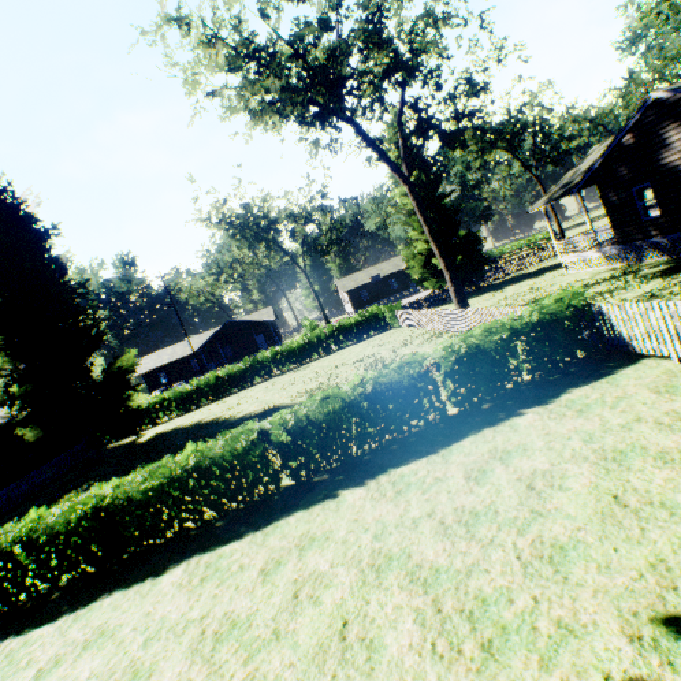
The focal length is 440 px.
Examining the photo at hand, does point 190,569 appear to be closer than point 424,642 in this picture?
No

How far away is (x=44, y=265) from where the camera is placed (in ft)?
84.6

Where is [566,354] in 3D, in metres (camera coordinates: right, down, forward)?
(5.75, 0.35, 11.15)

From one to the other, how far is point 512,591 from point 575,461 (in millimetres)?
2899

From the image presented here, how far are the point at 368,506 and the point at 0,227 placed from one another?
28.6 m

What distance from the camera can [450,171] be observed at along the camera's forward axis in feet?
250

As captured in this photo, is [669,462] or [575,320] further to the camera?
[575,320]

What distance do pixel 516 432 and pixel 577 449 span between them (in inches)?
61.6

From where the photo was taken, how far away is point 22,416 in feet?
83.6

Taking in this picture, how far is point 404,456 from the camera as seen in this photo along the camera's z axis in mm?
10163

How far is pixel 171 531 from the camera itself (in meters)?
10.4

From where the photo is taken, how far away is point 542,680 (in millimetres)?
4113

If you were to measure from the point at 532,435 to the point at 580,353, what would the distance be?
475 cm

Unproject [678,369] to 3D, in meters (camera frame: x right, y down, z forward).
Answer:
(6.86, 0.59, 8.90)

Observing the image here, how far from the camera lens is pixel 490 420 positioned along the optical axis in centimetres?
1018

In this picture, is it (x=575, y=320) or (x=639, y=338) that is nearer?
(x=639, y=338)

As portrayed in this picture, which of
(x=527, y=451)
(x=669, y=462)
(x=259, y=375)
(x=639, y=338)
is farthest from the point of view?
(x=259, y=375)

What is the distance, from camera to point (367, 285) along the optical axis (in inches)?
2738

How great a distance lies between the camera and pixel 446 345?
10.7 meters

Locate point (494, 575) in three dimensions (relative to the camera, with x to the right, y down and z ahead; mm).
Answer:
(1919, 2922, 5572)

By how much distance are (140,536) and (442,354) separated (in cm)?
829

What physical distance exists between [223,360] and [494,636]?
6280 centimetres

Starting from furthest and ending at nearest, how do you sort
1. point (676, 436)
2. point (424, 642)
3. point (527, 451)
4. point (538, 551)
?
point (527, 451) → point (676, 436) → point (538, 551) → point (424, 642)
